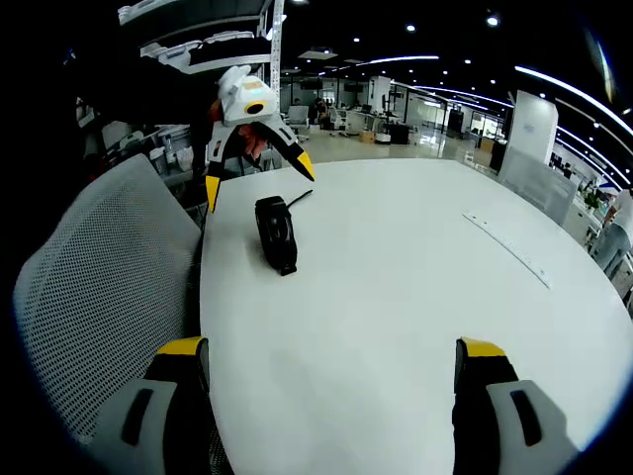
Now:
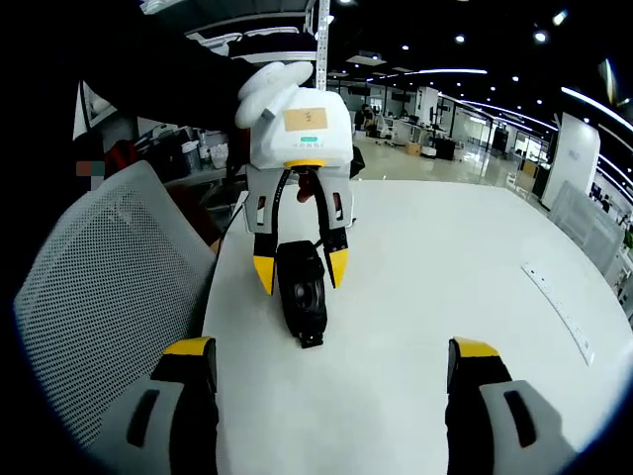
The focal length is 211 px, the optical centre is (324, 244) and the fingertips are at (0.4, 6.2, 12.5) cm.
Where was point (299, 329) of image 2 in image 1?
[276, 259]
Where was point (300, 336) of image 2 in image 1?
[278, 266]
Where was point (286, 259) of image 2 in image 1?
[264, 212]
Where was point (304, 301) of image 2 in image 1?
[278, 229]
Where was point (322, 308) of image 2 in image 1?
[293, 241]
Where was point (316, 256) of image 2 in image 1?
[284, 204]
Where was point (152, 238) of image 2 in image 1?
[144, 226]
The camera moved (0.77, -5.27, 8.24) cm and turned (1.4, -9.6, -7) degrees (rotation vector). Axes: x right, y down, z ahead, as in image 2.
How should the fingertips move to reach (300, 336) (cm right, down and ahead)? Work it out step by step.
In image 1: (278, 266)
Lens distortion: too large to triangulate
Depth ≈ 20.6 cm
Right of the camera ≈ -2.4 cm
Down from the camera ≈ 9.8 cm
From the fingertips = (right, down, depth) − fingertips = (-2.4, 9.8, 20.6) − (0.4, 6.2, 12.5) = (-2.8, 3.6, 8.1) cm
Would the fingertips close on that exact spot? no
